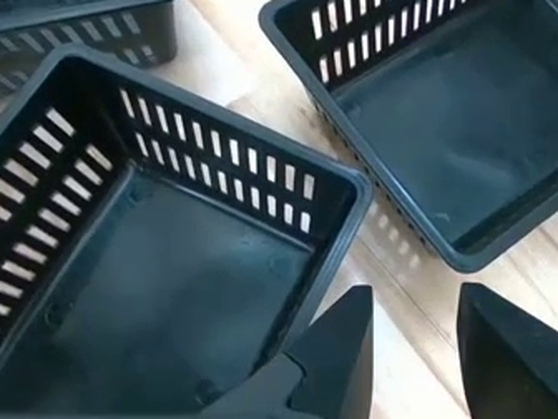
Q: Camera distance of the black basket near (x=113, y=273)?
A: 0.225 meters
Q: Camera distance of the point at (x=198, y=285)?
A: 0.220 meters
Q: Camera distance of the point at (x=7, y=22)?
A: 0.208 meters
Q: Camera distance of the point at (x=329, y=275)?
A: 0.162 meters
Q: Camera distance of the point at (x=137, y=4)?
A: 0.206 meters
Q: Camera distance of the point at (x=112, y=170)?
A: 0.233 meters
Q: Roughly how far is the black basket near (x=113, y=273) from the point at (x=198, y=285) in the actual scene?
A: 0.034 meters
Q: Looking at this photo, is the point at (x=513, y=233) farther from the camera than the point at (x=401, y=233)?
A: No
